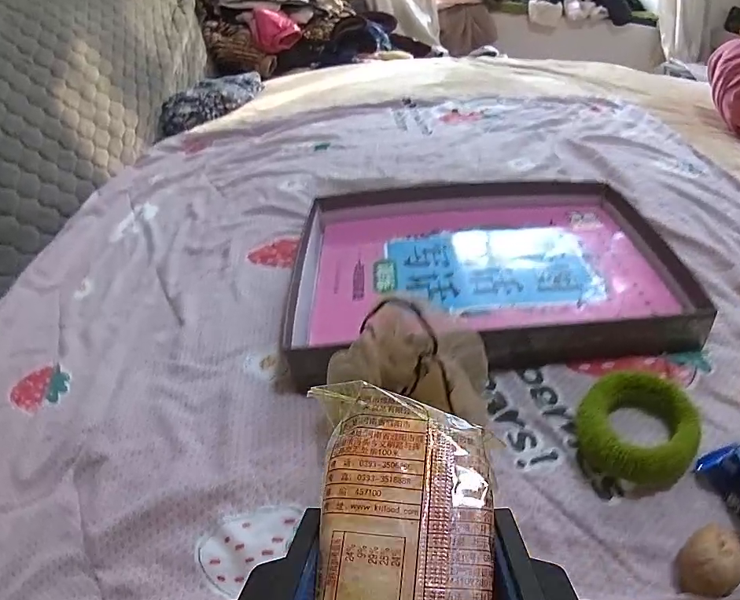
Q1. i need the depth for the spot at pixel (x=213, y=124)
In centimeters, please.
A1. 109.8 centimeters.

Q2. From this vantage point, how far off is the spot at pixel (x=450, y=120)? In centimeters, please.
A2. 75.6 centimeters.

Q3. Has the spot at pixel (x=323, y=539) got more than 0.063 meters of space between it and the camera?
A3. Yep.

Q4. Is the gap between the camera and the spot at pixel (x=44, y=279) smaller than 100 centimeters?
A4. Yep.

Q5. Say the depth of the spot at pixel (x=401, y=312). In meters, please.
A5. 0.271 meters.

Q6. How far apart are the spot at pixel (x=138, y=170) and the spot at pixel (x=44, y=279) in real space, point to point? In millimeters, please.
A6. 327 millimeters.

